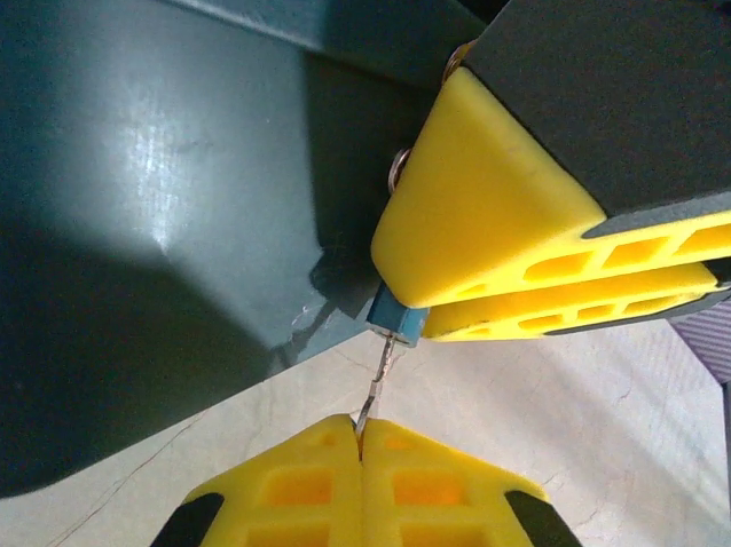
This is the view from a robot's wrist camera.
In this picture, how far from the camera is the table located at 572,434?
0.269 m

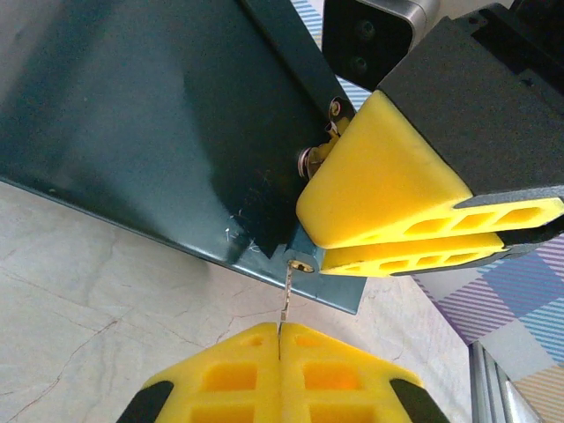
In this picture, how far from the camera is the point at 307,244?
0.098 m

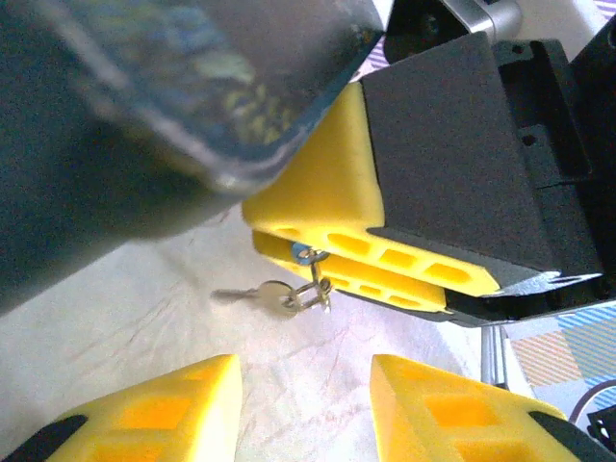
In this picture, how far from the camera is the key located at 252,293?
0.143 m

